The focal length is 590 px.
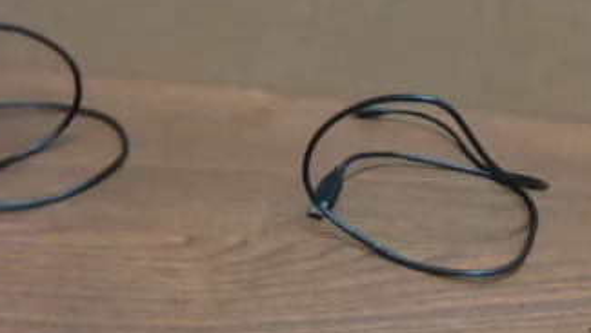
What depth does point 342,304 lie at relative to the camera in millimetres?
353

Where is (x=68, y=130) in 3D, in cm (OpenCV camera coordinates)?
(-18.3, -3.0, 53.0)

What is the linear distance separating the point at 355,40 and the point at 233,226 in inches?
10.37

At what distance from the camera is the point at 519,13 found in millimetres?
564

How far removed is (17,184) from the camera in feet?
1.494

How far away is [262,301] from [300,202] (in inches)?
4.27

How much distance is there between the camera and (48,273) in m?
0.374

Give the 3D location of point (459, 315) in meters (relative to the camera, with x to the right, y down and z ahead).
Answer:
(0.098, 0.090, 0.344)

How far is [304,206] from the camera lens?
0.442 meters

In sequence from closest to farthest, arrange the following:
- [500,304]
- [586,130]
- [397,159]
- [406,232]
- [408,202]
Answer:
[500,304] → [406,232] → [408,202] → [397,159] → [586,130]

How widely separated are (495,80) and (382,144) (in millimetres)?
163

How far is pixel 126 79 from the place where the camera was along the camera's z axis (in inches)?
24.90

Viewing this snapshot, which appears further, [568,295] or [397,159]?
[397,159]

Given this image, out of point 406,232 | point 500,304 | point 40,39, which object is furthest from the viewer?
point 40,39

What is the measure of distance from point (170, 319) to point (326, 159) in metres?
0.208

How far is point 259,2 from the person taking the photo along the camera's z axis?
588 mm

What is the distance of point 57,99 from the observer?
0.582 metres

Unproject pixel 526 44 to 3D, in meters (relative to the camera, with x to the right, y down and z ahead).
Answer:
(0.236, -0.126, 0.578)

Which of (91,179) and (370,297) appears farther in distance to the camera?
(91,179)

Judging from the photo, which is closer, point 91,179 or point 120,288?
point 120,288

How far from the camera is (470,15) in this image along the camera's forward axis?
0.571 meters

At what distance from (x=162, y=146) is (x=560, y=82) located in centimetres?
40.2

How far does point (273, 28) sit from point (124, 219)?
261 millimetres
